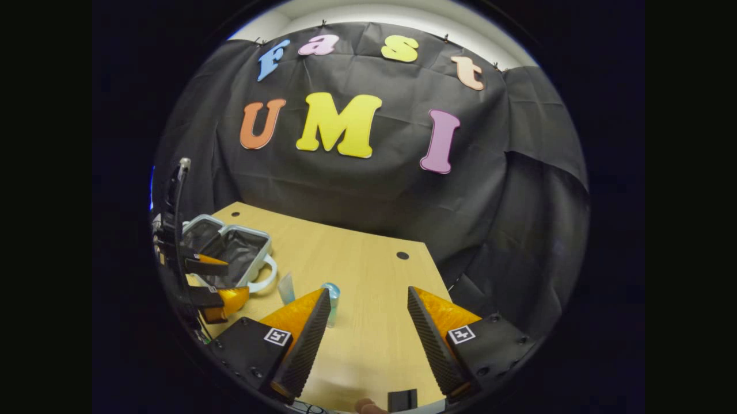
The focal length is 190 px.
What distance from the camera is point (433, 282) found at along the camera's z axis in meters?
0.573

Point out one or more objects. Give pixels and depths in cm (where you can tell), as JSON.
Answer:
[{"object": "tube", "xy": [287, 287]}, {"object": "suitcase", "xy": [245, 231], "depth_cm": 52.4}]

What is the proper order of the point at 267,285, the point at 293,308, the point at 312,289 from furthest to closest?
1. the point at 312,289
2. the point at 267,285
3. the point at 293,308

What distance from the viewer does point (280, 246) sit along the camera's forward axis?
602 mm

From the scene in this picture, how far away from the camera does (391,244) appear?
0.797 meters

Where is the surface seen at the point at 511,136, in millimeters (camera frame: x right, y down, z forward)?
(795, -467, 685)

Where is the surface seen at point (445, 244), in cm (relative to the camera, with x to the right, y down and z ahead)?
(41.5, 21.2, 89.8)

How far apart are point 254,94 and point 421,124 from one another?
36.80 inches

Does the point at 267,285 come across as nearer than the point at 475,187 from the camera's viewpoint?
Yes

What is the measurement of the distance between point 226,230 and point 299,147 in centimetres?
50.3

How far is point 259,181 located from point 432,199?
34.93 inches

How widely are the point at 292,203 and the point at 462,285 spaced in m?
1.172

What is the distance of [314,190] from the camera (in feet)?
2.602

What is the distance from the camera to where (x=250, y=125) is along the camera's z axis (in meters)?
0.721

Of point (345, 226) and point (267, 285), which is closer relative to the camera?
point (267, 285)

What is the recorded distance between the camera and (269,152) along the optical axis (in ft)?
2.510

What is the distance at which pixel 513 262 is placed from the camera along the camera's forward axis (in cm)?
68.5

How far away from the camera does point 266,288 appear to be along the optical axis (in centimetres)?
39.4
